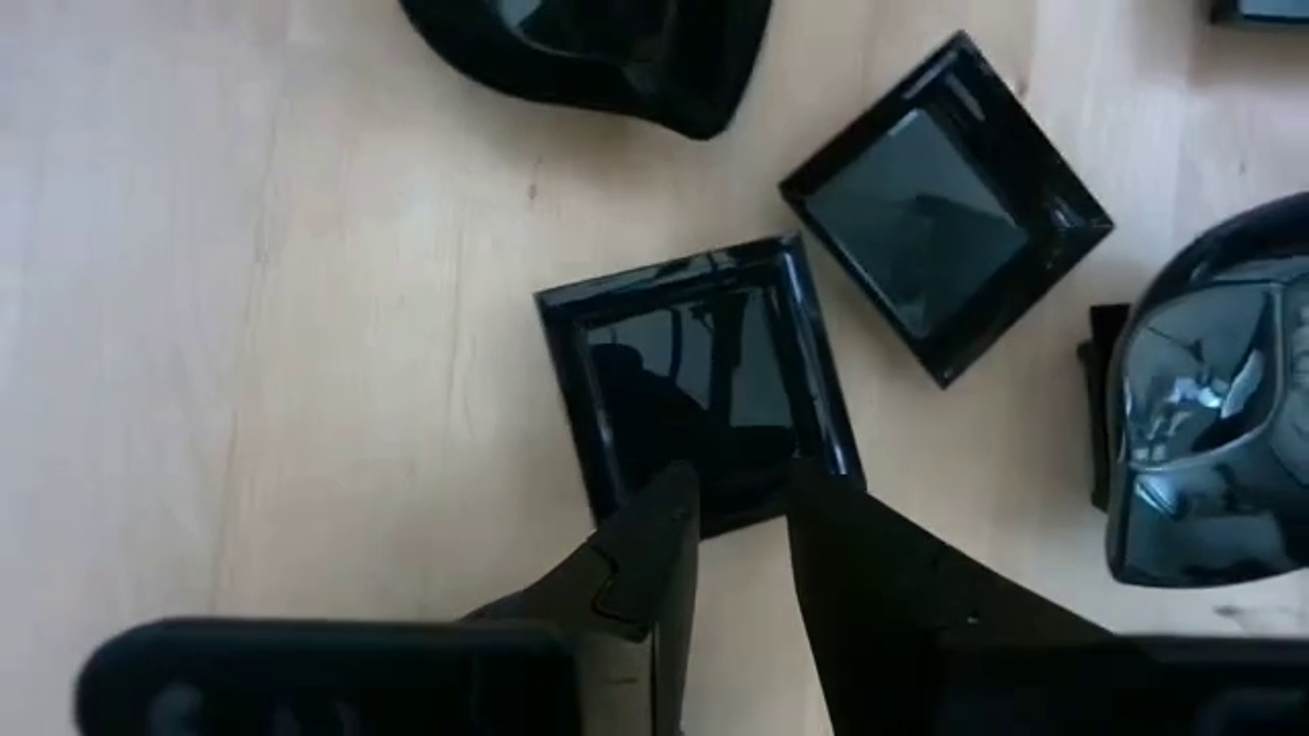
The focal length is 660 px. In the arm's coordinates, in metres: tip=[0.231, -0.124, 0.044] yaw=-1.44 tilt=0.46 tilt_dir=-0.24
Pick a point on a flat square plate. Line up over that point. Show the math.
Flat square plate: pixel (702, 379)
Where the gripper would land: (662, 470)
Error right in the image ≈ 0.008 m
Error up in the image ≈ 0.021 m
Image right, in the arm's axes = (cos(yaw), sin(yaw)) = (cos(-1.44), sin(-1.44)) = (0.130, -0.991)
Image up, in the arm's axes = (-sin(yaw), cos(yaw)) = (0.991, 0.130)
Move = error right * image right + error up * image up = 0.008 * (0.130, -0.991) + 0.021 * (0.991, 0.130) = (0.022, -0.005) m
New position = tip + move = (0.231, -0.124) + (0.022, -0.005) = (0.253, -0.129) m
Distance to move = sqrt(0.022^2 + (-0.005)^2) = 0.023 m
Lined up before the move (within 0.02 m)? 0.023 >= 0.02, so no
